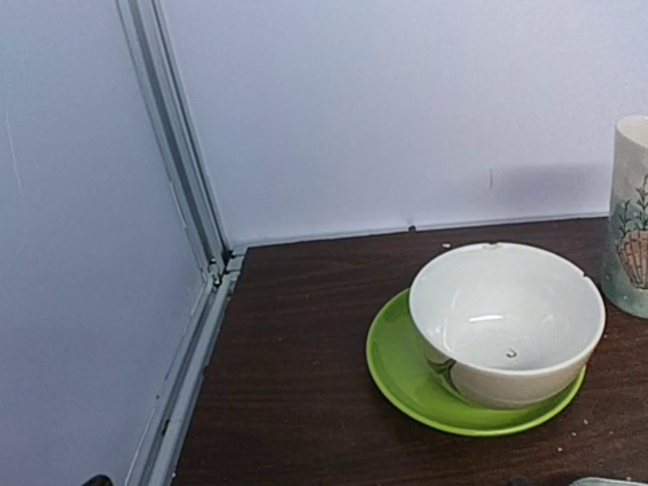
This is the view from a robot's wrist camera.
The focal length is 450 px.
| measured depth of the surface at <370, 315> | 35.7 cm |
| depth at the surface at <609, 411> | 23.6 cm |
| the surface at <224, 109> camera depth | 43.6 cm |
| the surface at <43, 32> camera range | 24.8 cm |
| the surface at <43, 32> ↔ the surface at <244, 339> distance | 28.1 cm |
| the surface at <39, 261> range from camera | 24.0 cm |
